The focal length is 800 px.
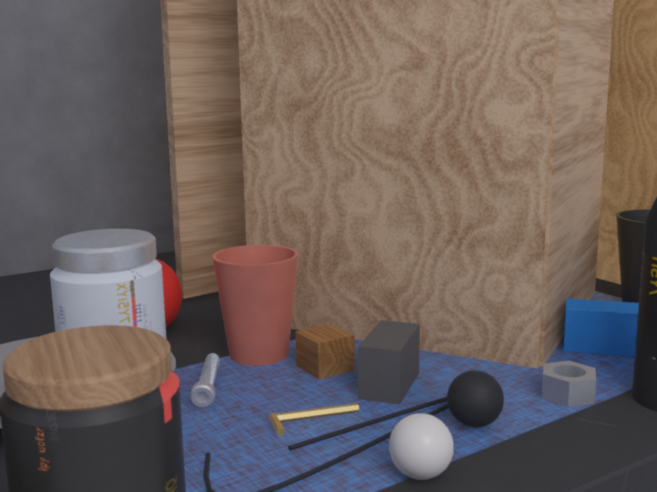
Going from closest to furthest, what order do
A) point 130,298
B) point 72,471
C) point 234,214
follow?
point 72,471 → point 130,298 → point 234,214

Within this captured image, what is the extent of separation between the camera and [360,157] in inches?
27.93

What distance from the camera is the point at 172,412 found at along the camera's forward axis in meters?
0.375

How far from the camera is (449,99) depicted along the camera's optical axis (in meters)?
0.661

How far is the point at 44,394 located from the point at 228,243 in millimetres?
558

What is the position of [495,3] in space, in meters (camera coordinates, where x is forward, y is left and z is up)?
(0.628, -0.130, 0.189)

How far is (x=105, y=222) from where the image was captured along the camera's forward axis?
3.448 ft

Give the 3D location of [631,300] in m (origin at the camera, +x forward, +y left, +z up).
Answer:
(0.825, -0.311, -0.056)

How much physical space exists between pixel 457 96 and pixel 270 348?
0.262 m

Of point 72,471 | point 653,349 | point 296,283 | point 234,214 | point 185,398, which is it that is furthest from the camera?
point 234,214

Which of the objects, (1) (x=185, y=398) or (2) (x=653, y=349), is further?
(1) (x=185, y=398)

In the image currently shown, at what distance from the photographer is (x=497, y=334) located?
0.685m

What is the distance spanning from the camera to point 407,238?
705 mm

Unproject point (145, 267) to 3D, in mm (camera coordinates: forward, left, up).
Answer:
(489, 111, -13)

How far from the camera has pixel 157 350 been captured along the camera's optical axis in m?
0.377

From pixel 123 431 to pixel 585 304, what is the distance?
48.3cm

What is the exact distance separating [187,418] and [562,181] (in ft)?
1.189

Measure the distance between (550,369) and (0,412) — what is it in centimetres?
40.8

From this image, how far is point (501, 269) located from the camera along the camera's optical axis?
26.41 inches

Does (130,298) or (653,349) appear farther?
(653,349)

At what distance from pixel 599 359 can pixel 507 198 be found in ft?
0.544

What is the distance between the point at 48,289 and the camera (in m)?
0.930

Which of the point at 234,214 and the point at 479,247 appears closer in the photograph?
the point at 479,247
